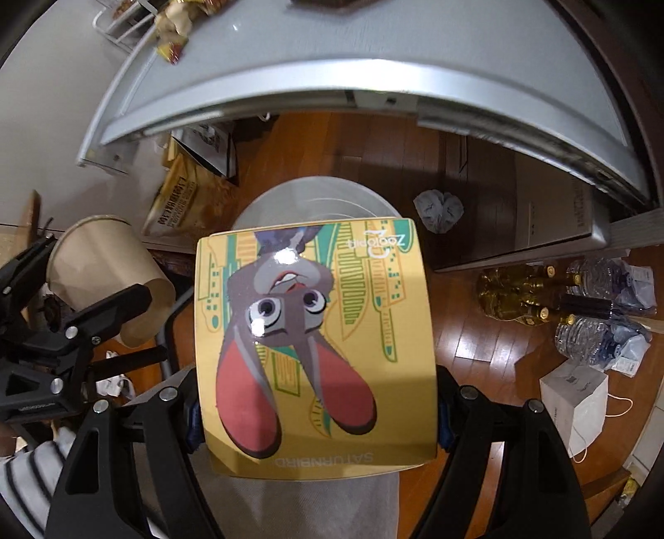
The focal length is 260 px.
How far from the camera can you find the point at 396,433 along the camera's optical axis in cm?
6.3

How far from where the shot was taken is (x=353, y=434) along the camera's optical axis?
0.209 ft

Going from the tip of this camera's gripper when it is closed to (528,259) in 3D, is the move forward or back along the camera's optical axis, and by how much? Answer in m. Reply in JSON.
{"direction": "forward", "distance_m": 0.060}

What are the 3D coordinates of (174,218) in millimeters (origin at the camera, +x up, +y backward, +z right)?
(189, -684, -449)

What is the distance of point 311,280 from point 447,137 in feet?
2.655

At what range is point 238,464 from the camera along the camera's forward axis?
6.2 centimetres

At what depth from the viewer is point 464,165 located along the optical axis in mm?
436

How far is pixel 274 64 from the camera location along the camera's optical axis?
8.7cm

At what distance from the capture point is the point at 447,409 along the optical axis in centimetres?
6.6

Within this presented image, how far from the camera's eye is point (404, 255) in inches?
3.00

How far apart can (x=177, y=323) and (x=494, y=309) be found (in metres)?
1.214

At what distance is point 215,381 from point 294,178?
0.875 m

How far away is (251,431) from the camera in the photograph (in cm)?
6.5

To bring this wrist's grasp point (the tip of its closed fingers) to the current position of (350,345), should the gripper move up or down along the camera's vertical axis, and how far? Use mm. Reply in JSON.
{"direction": "up", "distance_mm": 18}

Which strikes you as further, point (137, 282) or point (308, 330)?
point (137, 282)

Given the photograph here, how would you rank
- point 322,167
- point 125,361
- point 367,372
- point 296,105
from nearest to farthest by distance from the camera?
point 367,372
point 296,105
point 125,361
point 322,167

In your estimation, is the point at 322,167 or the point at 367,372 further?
the point at 322,167

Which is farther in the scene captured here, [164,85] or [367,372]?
[164,85]

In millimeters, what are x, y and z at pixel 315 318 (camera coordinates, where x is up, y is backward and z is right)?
(-11, -73, -1)

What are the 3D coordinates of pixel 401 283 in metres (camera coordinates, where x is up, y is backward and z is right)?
(-0.001, -0.074, 0.025)

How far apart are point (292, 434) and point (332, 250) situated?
0.186ft

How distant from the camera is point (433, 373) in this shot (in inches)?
2.65

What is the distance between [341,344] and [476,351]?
0.831m

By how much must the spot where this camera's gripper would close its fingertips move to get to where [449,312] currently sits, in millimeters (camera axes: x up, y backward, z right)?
(-67, -594, 405)

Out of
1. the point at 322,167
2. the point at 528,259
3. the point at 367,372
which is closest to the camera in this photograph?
the point at 367,372

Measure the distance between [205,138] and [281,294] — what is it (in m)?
0.865

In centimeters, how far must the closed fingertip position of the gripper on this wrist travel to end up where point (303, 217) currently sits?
31.1
